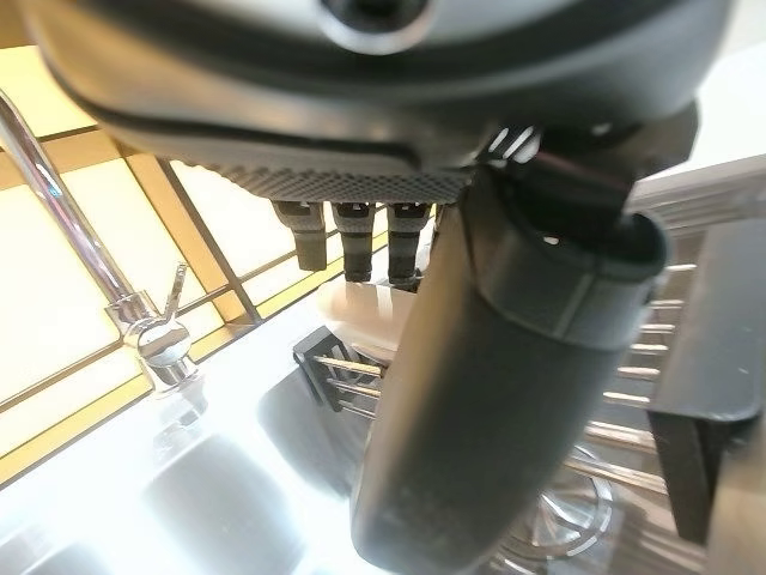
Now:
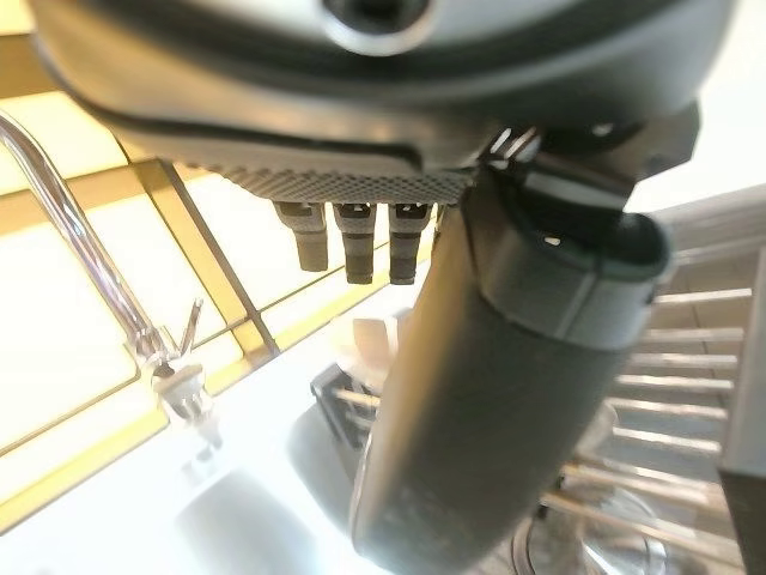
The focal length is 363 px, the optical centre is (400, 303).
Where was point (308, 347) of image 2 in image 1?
[290, 318]
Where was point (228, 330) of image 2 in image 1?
[208, 299]
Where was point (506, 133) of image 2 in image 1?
on the gripper
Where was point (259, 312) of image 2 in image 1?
[240, 282]
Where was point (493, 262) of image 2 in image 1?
on the gripper
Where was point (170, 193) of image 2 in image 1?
[149, 158]
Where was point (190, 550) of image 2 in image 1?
[175, 506]
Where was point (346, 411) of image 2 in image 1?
[327, 375]
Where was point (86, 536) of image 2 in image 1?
[71, 492]
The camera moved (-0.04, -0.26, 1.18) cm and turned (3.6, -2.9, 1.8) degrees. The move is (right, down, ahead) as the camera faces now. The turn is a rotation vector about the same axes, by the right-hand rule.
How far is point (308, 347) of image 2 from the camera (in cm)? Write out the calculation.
Same point in image 1: (290, 318)
Lens distortion: small
With the camera's turn undone = (290, 318) rotated by (-3.6, 2.9, -1.8) degrees = (310, 344)
Parallax in y = 344 - 347 = -3 px, too small to triangulate
Depth: about 42.7 cm
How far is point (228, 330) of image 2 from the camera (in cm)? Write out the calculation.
Same point in image 1: (208, 299)
Lens distortion: small
With the camera's turn undone = (208, 299) rotated by (-3.6, 2.9, -1.8) degrees = (231, 327)
Parallax in x = 231 - 228 = 3 px, too small to triangulate
Depth: about 50.8 cm
